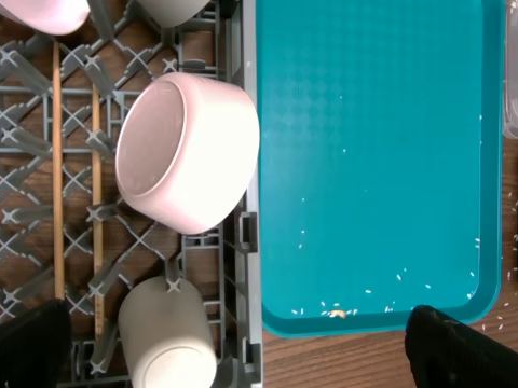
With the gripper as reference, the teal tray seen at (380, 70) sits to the right.
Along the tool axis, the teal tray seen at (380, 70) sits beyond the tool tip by 335 mm.
